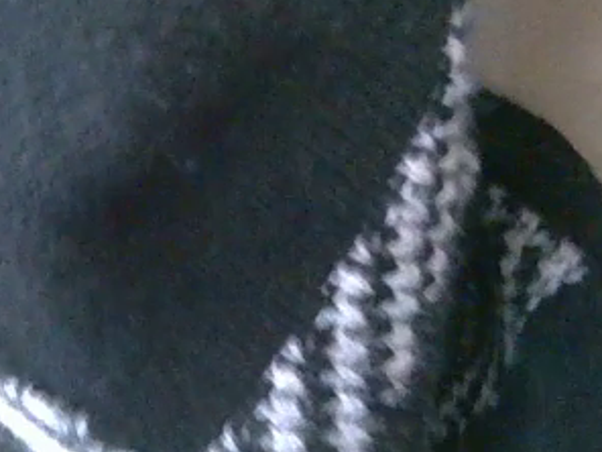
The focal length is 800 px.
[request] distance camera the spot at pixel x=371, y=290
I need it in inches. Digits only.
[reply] 2.9
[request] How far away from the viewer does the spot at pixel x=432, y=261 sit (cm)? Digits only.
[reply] 7.6
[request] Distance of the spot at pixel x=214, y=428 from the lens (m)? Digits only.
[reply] 0.071
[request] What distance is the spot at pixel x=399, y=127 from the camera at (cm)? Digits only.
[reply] 7.5
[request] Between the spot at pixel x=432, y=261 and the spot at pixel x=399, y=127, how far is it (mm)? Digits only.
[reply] 13
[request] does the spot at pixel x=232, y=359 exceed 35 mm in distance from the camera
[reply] yes
